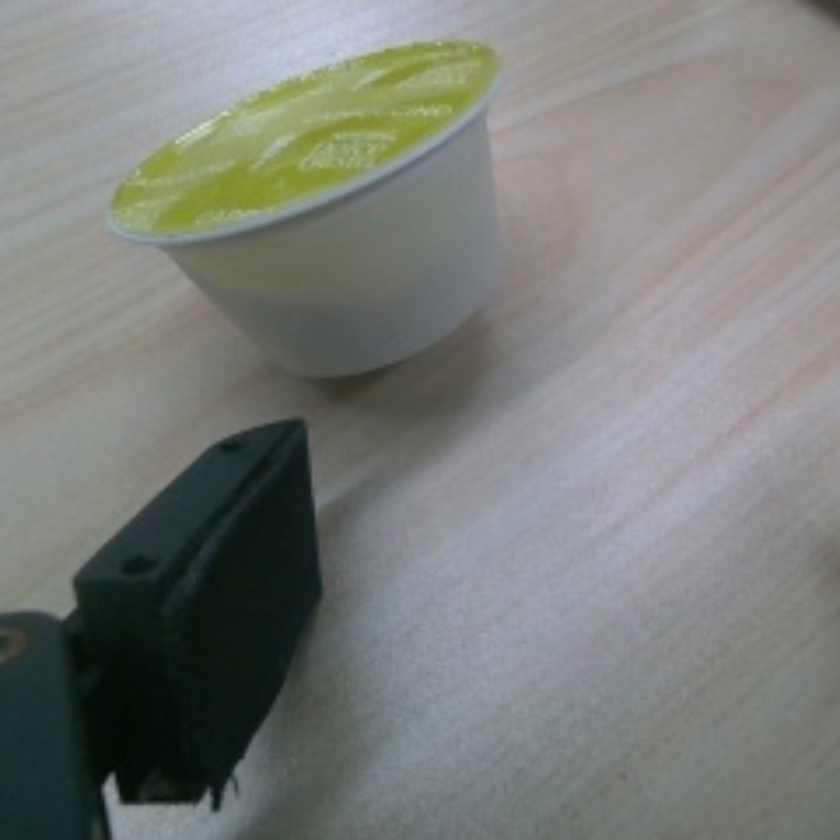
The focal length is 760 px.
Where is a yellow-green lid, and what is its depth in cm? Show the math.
Pixel: (337, 127)
Edges: (114, 218), (498, 65)
Apparent size = sqrt((498 - 114)^2 + (218 - 65)^2) = 413 px
Real size: about 5.2 cm
Depth = focal length * real size / apparent size = 760 * 5.2 / 413 = 9.6 cm
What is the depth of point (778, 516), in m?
0.112
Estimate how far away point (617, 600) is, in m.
0.106
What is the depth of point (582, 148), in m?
0.149
